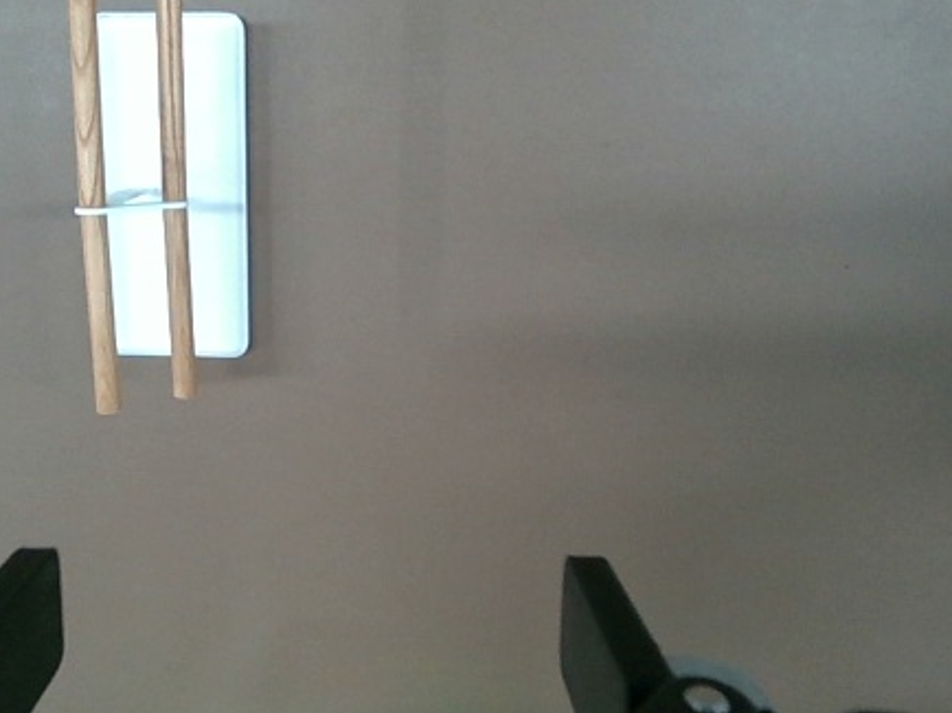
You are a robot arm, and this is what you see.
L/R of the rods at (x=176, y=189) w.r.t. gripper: left
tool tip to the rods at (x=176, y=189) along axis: 34.3 centimetres
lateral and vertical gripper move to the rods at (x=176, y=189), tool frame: left 10.2 centimetres, then up 8.7 centimetres
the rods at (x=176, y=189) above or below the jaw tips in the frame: above
